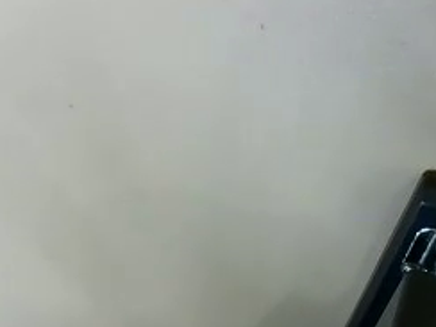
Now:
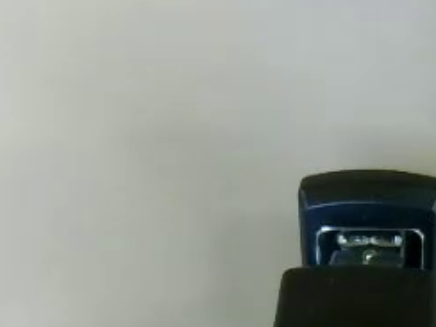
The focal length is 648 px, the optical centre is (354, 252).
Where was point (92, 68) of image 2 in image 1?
out of view
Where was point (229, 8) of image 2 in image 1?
[133, 29]
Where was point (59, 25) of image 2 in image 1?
out of view
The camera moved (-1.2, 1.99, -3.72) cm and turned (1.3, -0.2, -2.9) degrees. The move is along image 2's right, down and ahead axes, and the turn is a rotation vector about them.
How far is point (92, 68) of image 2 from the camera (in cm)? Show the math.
Match in image 1: out of view, so can't triangulate
Estimated depth ≈ 19.4 cm
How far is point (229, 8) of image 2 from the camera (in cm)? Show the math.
Match in image 1: (133, 29)
Lens distortion: too large to triangulate
Estimated depth ≈ 17.8 cm
